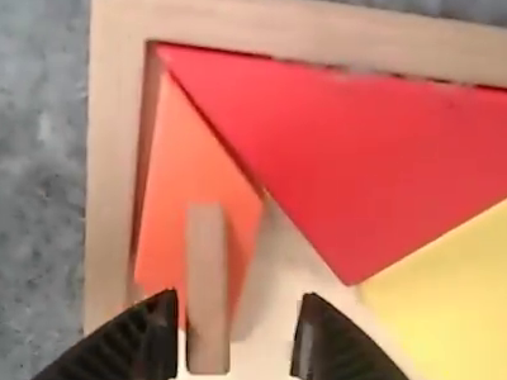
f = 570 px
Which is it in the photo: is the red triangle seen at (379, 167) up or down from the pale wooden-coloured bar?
Up.
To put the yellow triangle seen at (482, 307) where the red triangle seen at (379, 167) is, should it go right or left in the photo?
Left.
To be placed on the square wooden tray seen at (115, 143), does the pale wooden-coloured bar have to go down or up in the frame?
Up.
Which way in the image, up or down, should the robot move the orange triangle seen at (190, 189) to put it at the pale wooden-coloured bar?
Down.
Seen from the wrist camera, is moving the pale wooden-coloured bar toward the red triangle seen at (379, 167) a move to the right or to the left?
Right.
